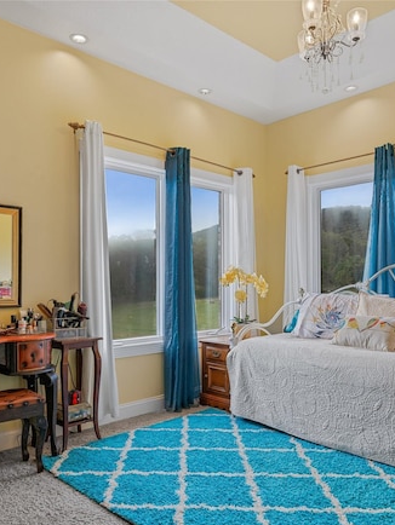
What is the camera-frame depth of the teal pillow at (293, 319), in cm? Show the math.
Opposite edges: (299, 310), (284, 332)
Real span across the line of sight ~ 25.1 cm
Apparent span = sqrt((299 - 284)**2 + (332 - 310)**2) = 27 px
Focal length ~ 440 px
Depth = focal length * real span / apparent span = 440 * 25.1 / 27 = 409.0 cm
